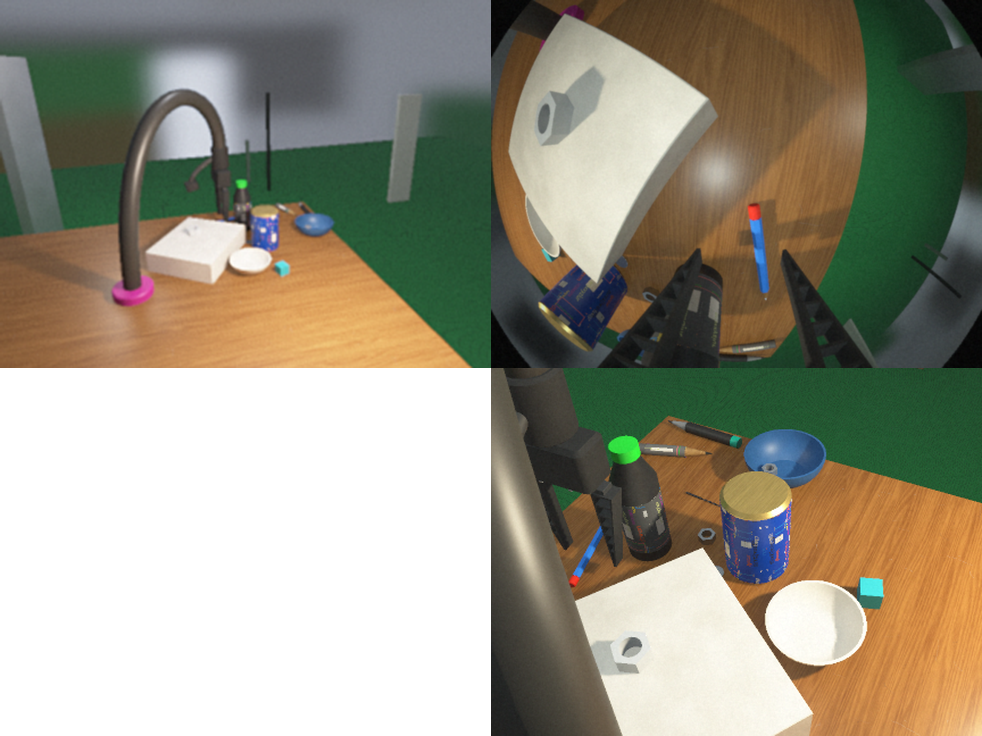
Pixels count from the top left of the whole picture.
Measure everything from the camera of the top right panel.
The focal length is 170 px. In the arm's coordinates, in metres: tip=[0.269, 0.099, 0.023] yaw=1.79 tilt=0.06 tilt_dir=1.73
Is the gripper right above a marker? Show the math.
Marker: at (750, 346)
Spot straight below the gripper: (740, 242)
Error right in the picture ≈ 0.020 m
Error up in the picture ≈ -0.215 m
Picture right, in the arm's axes = (cos(yaw), sin(yaw)) = (cos(1.79), sin(1.79)) = (-0.217, 0.976)
Picture up, in the arm's axes = (-sin(yaw), cos(yaw)) = (-0.976, -0.217)
Move = error right * picture right + error up * picture up = 0.020 * (-0.217, 0.976) + (-0.215) * (-0.976, -0.217) = (0.205, 0.066) m
Target = tip + move = (0.269, 0.099) + (0.205, 0.066) = (0.474, 0.165) m
Distance to move = sqrt(0.205^2 + 0.066^2) = 0.215 m
Lined up (within 0.02 m)? 0.215 >= 0.02, so no
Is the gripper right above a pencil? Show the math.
Pencil: at (759, 247)
Spot straight below the gripper: (740, 242)
Error right in the picture ≈ 0.017 m
Error up in the picture ≈ 0.001 m
Picture right, in the arm's axes = (cos(yaw), sin(yaw)) = (cos(1.79), sin(1.79)) = (-0.217, 0.976)
Picture up, in the arm's axes = (-sin(yaw), cos(yaw)) = (-0.976, -0.217)
Move = error right * picture right + error up * picture up = 0.017 * (-0.217, 0.976) + 0.001 * (-0.976, -0.217) = (-0.005, 0.016) m
Target = tip + move = (0.269, 0.099) + (-0.005, 0.016) = (0.264, 0.115) m
Distance to move = sqrt((-0.005)^2 + 0.016^2) = 0.017 m
Lined up (within 0.02 m)? 0.017 < 0.02, so yes
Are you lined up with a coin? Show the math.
Coin: at (622, 261)
Spot straight below the gripper: (740, 242)
Error right in the picture ≈ -0.135 m
Error up in the picture ≈ -0.036 m
Picture right, in the arm's axes = (cos(yaw), sin(yaw)) = (cos(1.79), sin(1.79)) = (-0.217, 0.976)
Picture up, in the arm's axes = (-sin(yaw), cos(yaw)) = (-0.976, -0.217)
Move = error right * picture right + error up * picture up = -0.135 * (-0.217, 0.976) + (-0.036) * (-0.976, -0.217) = (0.064, -0.124) m
Target = tip + move = (0.269, 0.099) + (0.064, -0.124) = (0.333, -0.025) m
Distance to move = sqrt(0.064^2 + (-0.124)^2) = 0.140 m
Lined up (within 0.02 m)? 0.140 >= 0.02, so no
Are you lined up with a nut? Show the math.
Nut: at (651, 292)
Spot straight below the gripper: (740, 242)
Error right in the picture ≈ -0.104 m
Error up in the picture ≈ -0.074 m
Picture right, in the arm's axes = (cos(yaw), sin(yaw)) = (cos(1.79), sin(1.79)) = (-0.217, 0.976)
Picture up, in the arm's axes = (-sin(yaw), cos(yaw)) = (-0.976, -0.217)
Move = error right * picture right + error up * picture up = -0.104 * (-0.217, 0.976) + (-0.074) * (-0.976, -0.217) = (0.095, -0.085) m
Target = tip + move = (0.269, 0.099) + (0.095, -0.085) = (0.364, 0.014) m
Distance to move = sqrt(0.095^2 + (-0.085)^2) = 0.127 m
Lined up (within 0.02 m)? 0.127 >= 0.02, so no
